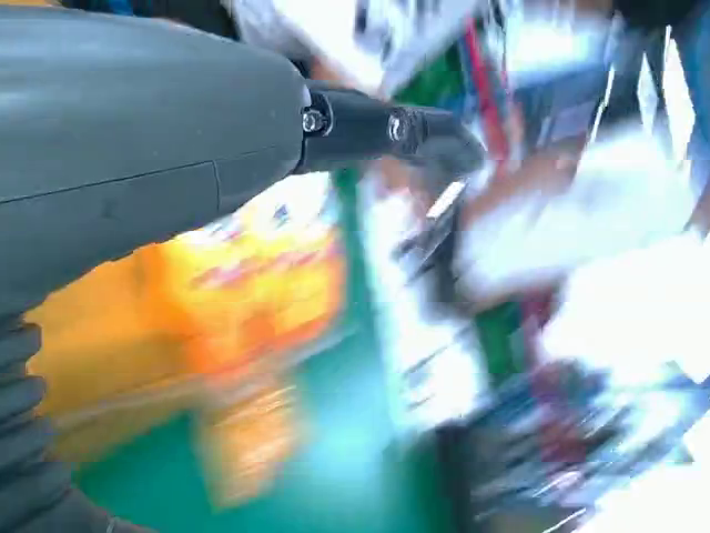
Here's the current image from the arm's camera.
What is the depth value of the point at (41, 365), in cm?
31.3 centimeters
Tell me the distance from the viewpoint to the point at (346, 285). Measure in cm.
74.1 centimeters
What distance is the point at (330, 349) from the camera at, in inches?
26.3 inches
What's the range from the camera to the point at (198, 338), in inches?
17.5 inches
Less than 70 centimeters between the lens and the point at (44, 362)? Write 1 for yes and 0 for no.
1
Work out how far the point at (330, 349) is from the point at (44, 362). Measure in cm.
39.5 centimeters
